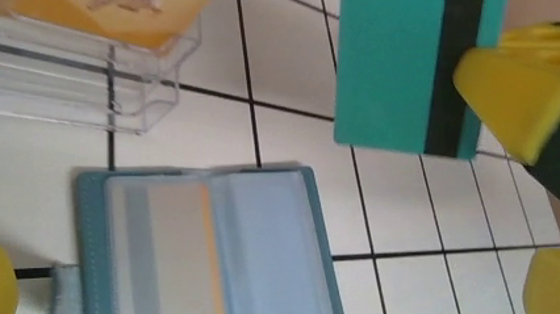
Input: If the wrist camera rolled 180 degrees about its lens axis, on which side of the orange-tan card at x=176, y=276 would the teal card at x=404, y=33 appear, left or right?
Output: Left
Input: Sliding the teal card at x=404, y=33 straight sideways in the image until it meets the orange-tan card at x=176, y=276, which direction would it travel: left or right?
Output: Left
